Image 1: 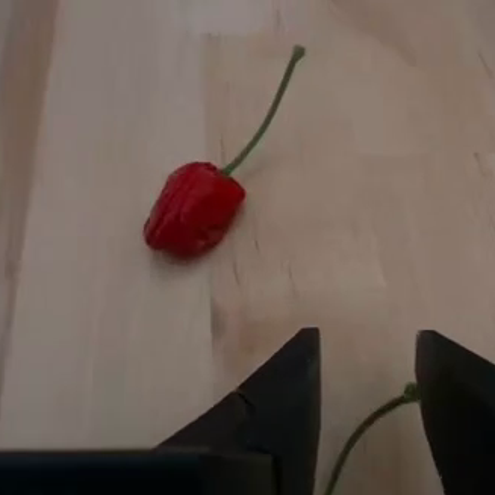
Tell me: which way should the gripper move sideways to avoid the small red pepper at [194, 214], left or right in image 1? right
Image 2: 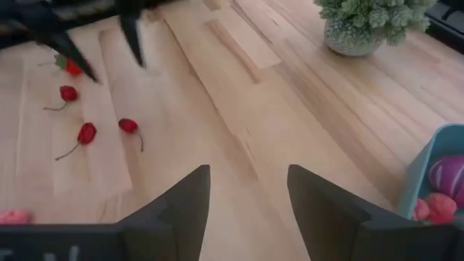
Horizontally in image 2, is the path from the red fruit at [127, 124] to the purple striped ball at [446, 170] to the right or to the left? right
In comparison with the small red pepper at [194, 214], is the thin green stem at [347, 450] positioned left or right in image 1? right
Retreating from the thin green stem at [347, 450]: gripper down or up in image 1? up
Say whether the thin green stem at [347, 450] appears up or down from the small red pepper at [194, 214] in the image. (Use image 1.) down
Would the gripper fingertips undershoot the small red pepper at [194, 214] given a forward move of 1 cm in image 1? Yes.
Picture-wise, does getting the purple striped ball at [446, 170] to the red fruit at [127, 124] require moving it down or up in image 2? up
